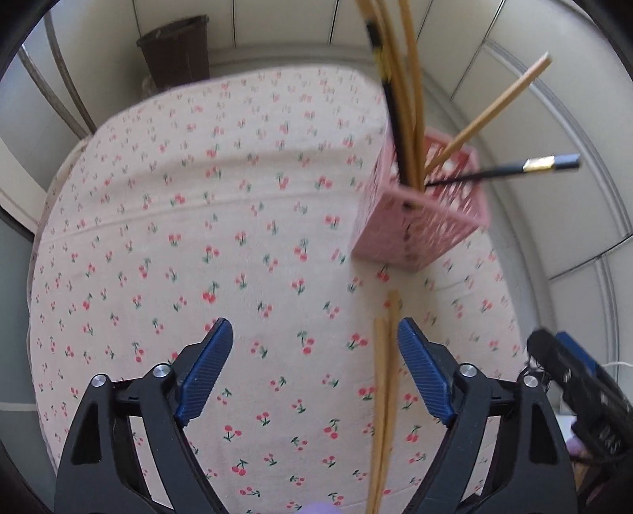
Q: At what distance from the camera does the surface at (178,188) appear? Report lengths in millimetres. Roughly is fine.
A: 221 millimeters.
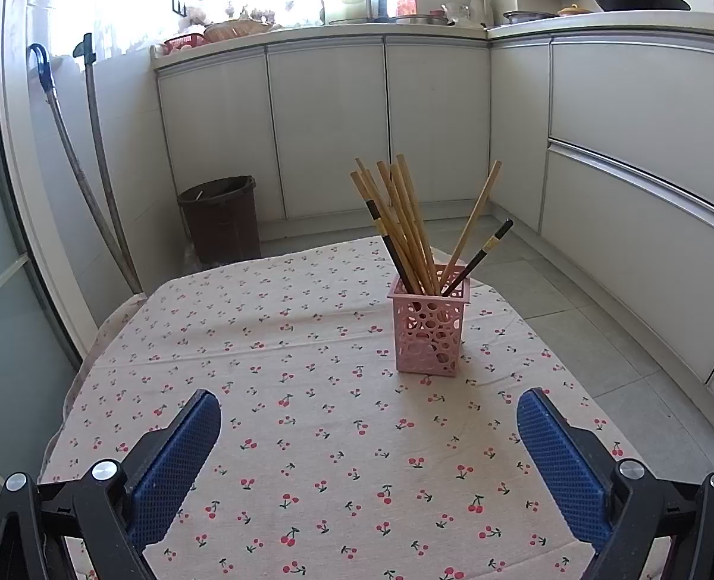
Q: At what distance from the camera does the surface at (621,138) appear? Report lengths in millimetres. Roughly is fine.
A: 627 millimeters.
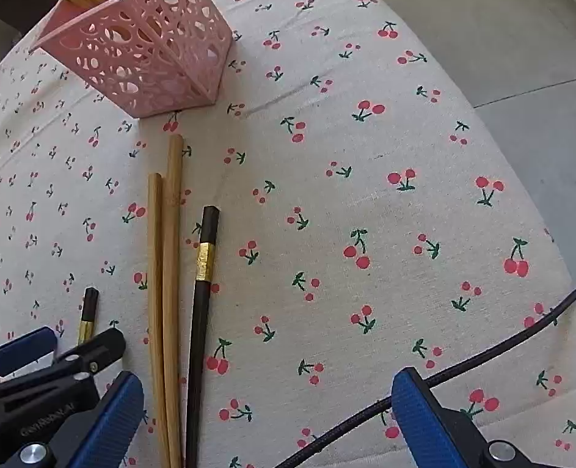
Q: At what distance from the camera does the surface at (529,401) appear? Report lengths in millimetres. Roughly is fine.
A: 129 millimeters.
